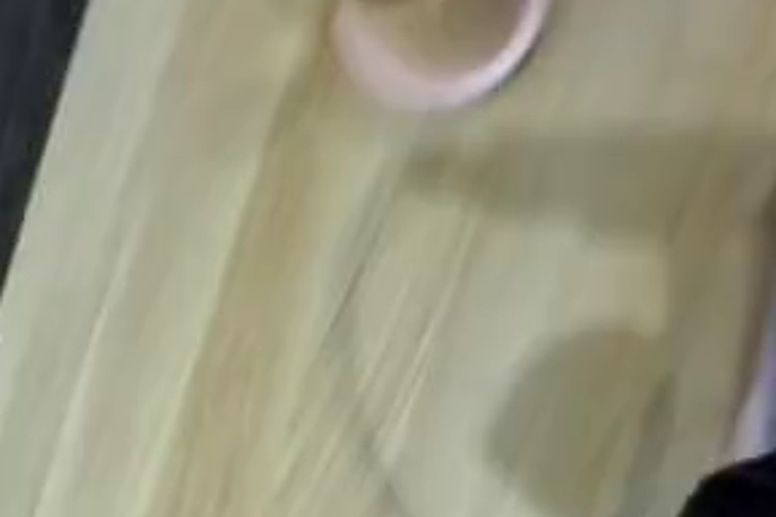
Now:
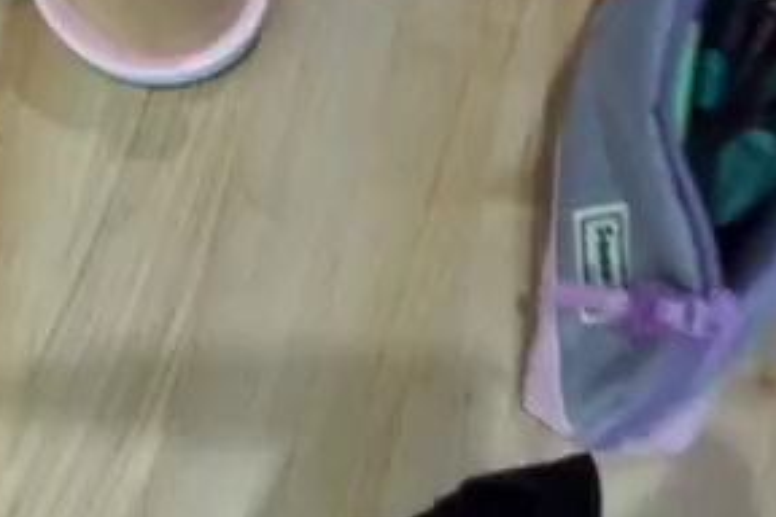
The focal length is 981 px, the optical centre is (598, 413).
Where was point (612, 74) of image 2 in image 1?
out of view
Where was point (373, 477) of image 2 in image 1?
[589, 490]
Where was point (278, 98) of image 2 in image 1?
[543, 116]
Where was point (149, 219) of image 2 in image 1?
[419, 230]
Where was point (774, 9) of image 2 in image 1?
out of view
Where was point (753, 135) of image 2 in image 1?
out of view
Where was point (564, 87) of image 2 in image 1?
out of view
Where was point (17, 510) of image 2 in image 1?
[298, 474]
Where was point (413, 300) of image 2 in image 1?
[647, 325]
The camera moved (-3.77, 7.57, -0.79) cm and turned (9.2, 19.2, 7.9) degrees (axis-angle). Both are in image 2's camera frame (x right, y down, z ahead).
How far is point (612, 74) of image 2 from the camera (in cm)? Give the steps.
Same point in image 1: out of view, so can't triangulate
Depth ~ 32.4 cm
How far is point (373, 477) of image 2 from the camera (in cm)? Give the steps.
Same point in image 1: (589, 490)
Lens distortion: small
Corrected for the turn = (589, 490) rotated by (-9.2, -19.2, -7.9) degrees = (265, 687)
Parallax in y = 687 - 477 = 210 px
Pixels from centre = 687 - 413 = 274 px
Depth = (focal length * move down - pixels from centre * move ahead) / parallax = (981 * 7.57 - 274 * (-0.79)) / 210 = (7426.17 - (-216.46)) / 210 = 7642.63 / 210 = 36.4 cm
